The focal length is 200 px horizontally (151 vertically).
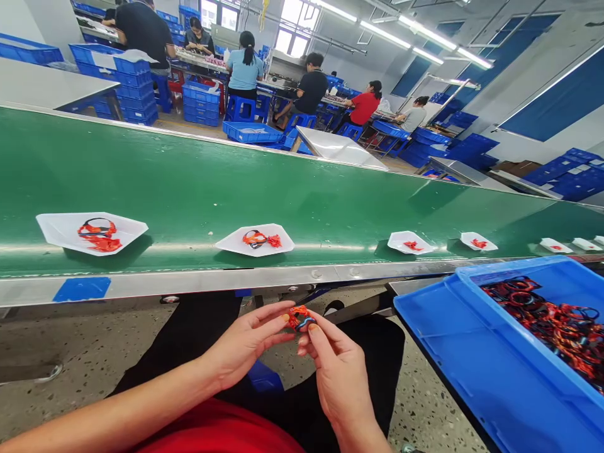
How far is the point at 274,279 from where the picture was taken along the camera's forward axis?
0.322 metres

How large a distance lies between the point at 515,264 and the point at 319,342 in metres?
0.356

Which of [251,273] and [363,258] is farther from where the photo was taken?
[363,258]

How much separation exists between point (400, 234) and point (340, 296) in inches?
32.46

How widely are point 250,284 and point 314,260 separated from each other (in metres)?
0.133

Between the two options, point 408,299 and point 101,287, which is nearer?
point 101,287

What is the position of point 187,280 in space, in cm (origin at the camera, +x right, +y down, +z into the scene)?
(-16.6, 10.2, 26.5)

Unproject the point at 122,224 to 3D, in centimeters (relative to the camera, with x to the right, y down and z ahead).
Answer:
(-28.6, -0.5, 28.3)

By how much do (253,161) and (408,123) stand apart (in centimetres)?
438.4

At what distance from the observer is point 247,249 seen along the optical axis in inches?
13.14

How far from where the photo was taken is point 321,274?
347mm

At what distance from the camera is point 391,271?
42.5 cm

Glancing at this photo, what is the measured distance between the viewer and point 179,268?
27.8cm

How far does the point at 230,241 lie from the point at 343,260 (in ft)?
0.731

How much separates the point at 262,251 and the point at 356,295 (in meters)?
1.122

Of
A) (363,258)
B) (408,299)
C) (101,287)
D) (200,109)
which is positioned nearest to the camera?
(101,287)

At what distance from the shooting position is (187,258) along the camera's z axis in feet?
0.963

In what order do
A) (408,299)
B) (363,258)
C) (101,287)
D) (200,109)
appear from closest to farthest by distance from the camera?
(101,287) < (408,299) < (363,258) < (200,109)

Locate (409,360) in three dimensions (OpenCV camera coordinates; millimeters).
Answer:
(216, 363, 423)

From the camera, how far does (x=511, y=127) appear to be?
21.594 ft

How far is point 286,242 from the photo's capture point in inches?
14.23

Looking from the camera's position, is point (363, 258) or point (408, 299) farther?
point (363, 258)

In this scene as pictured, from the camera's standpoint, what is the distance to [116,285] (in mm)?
227
